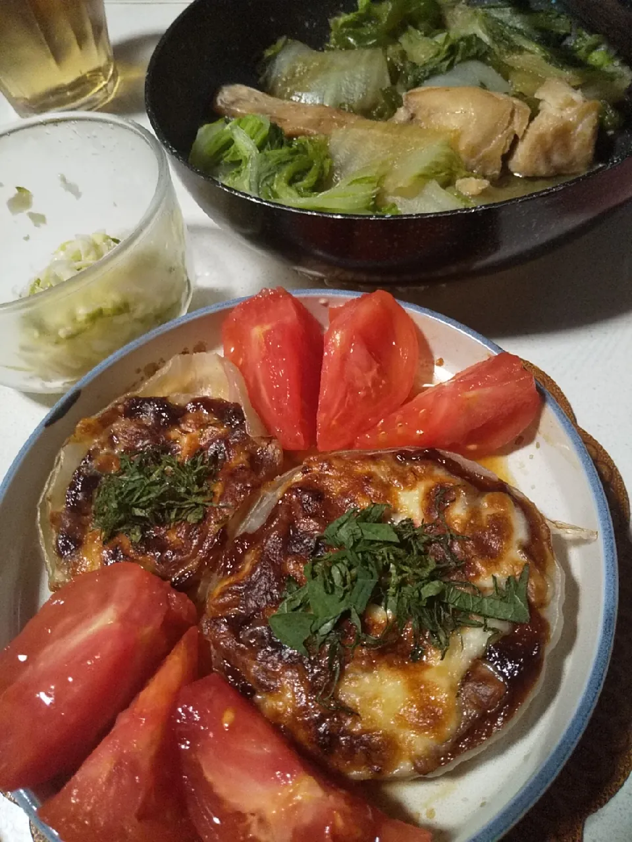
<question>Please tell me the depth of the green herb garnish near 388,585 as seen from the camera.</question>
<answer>Maybe 25 centimeters.</answer>
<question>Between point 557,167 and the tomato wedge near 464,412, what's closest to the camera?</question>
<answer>The tomato wedge near 464,412 is closer to the camera.</answer>
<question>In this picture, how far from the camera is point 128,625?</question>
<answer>Its depth is about 25 centimeters.</answer>
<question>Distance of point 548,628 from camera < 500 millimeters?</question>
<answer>yep</answer>
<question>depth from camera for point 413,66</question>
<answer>Close to 38 centimeters.</answer>
